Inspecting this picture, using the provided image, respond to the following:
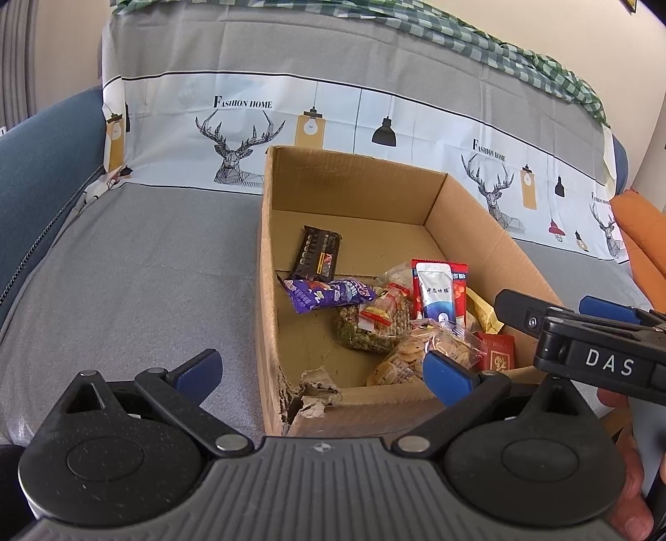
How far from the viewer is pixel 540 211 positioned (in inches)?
27.83

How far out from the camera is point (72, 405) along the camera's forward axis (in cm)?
6.4

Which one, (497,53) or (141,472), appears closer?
(141,472)

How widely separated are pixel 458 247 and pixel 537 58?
2.632 ft

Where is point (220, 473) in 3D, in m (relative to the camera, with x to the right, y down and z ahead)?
(-0.020, 0.038, 0.049)

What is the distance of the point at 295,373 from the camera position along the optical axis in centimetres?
26.7

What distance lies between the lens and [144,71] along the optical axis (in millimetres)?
465

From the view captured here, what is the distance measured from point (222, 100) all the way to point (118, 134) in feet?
0.74

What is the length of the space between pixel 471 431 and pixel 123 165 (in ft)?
2.25

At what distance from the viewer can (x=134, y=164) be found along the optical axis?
0.53 m

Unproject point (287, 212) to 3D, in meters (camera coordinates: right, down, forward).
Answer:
(-0.055, -0.097, 0.453)

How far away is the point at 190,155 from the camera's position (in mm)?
555

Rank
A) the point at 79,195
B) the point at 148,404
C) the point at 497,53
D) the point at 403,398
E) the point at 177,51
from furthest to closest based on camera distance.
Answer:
the point at 497,53 > the point at 177,51 > the point at 79,195 > the point at 403,398 > the point at 148,404

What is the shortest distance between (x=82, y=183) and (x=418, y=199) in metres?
0.57

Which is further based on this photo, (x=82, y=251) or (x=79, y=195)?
(x=79, y=195)

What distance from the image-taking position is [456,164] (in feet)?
2.17

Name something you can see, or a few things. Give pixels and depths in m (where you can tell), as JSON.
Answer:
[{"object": "black bar", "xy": [319, 252], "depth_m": 0.374}, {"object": "white-and-blue sachet", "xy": [435, 298], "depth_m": 0.305}, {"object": "purple packet", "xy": [329, 294], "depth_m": 0.248}, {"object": "blue armrest", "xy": [38, 158]}, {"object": "orange cushion", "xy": [645, 233]}, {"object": "open cardboard box", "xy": [354, 200], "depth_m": 0.456}]

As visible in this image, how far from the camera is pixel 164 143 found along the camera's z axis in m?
0.54
